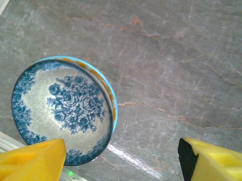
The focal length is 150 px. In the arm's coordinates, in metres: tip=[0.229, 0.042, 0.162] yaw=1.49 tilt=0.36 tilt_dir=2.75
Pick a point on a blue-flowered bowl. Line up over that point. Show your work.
Blue-flowered bowl: at (62, 109)
Spot straight below the gripper: (115, 119)
Gap right in the picture ~ -0.068 m
Gap up in the picture ~ -0.002 m
Picture right, in the arm's axes = (cos(yaw), sin(yaw)) = (cos(1.49), sin(1.49)) = (0.081, 0.997)
Picture up, in the arm's axes = (-sin(yaw), cos(yaw)) = (-0.997, 0.081)
Move = gap right * picture right + gap up * picture up = -0.068 * (0.081, 0.997) + (-0.002) * (-0.997, 0.081) = (-0.004, -0.068) m
Goal = tip + move = (0.229, 0.042) + (-0.004, -0.068) = (0.225, -0.026) m
Distance to move = sqrt((-0.004)**2 + (-0.068)**2) = 0.068 m
Lined up before the move (within 0.02 m)? 0.068 >= 0.02, so no
